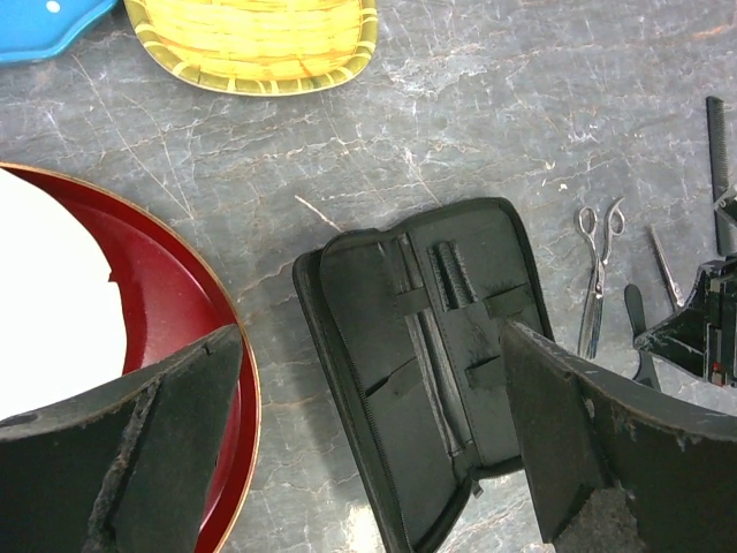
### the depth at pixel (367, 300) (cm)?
It's roughly 31.8 centimeters from the lens.

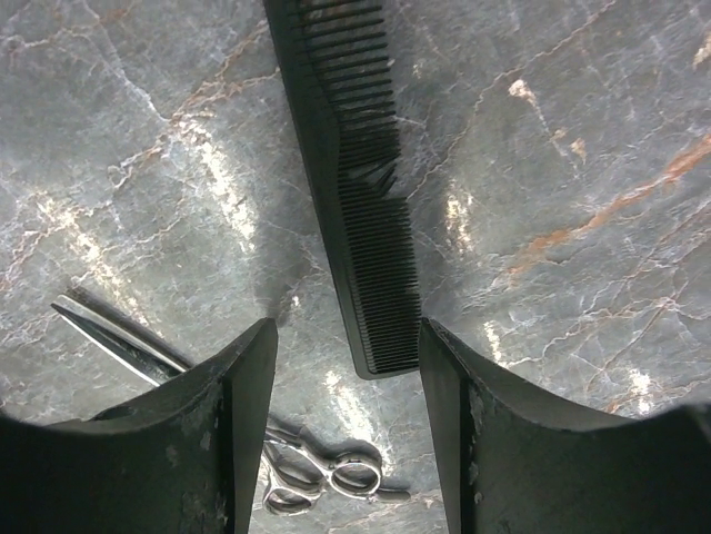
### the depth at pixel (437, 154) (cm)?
It's roughly 12.5 centimeters from the lens.

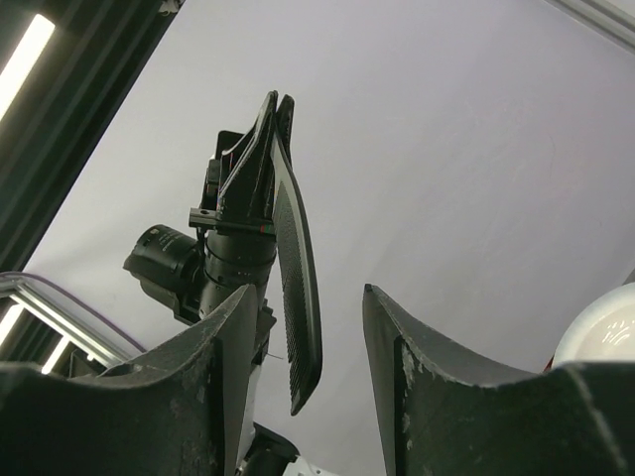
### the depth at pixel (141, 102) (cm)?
It's roughly 71.4 centimeters from the lens.

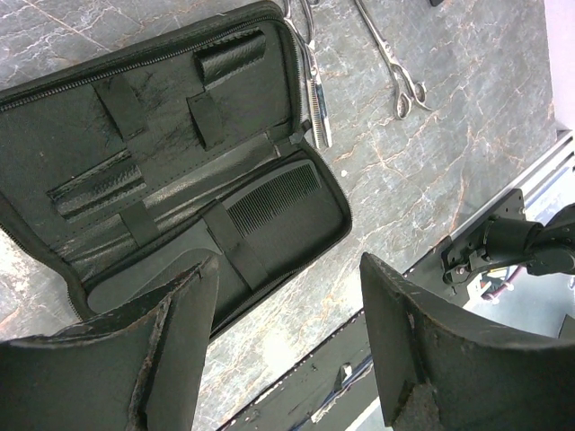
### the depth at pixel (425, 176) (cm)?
It's roughly 42.8 centimeters from the lens.

